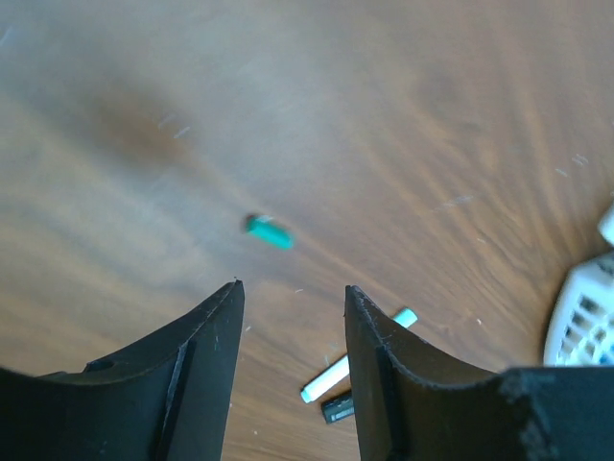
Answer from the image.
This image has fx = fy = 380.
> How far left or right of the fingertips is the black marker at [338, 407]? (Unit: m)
right: 0.032
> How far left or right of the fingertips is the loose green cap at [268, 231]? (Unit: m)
left: 0.020
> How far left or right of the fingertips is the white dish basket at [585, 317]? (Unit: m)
right: 0.298
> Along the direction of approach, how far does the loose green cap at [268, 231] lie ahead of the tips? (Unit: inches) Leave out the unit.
3.2
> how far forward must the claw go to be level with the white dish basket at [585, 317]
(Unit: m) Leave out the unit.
0.112
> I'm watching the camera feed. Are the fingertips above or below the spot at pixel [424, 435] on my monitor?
above
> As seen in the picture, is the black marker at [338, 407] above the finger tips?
no
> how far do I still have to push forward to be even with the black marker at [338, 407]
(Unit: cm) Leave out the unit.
3.0
